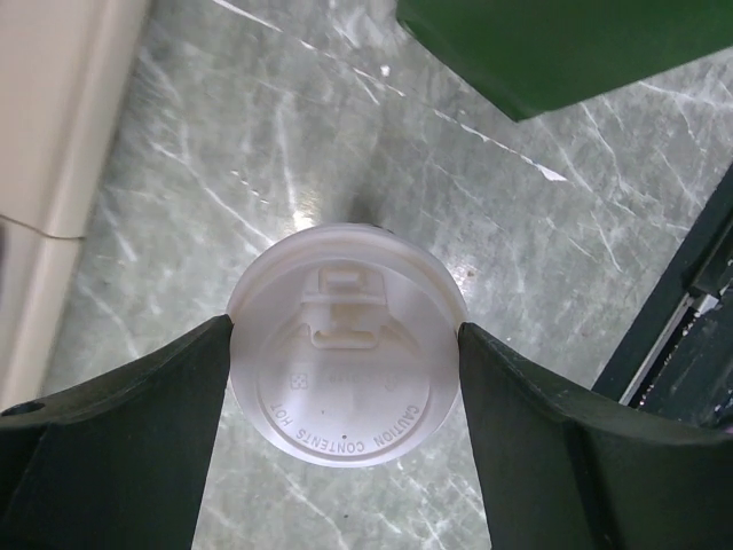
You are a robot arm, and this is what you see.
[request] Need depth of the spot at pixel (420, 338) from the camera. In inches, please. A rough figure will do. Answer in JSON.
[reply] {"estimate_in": 6}
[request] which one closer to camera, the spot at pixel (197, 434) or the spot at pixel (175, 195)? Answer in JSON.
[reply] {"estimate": "spot at pixel (197, 434)"}
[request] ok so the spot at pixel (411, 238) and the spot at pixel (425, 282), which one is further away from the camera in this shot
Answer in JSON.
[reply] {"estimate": "spot at pixel (411, 238)"}
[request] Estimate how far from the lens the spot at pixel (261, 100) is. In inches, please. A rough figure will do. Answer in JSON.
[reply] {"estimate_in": 12}
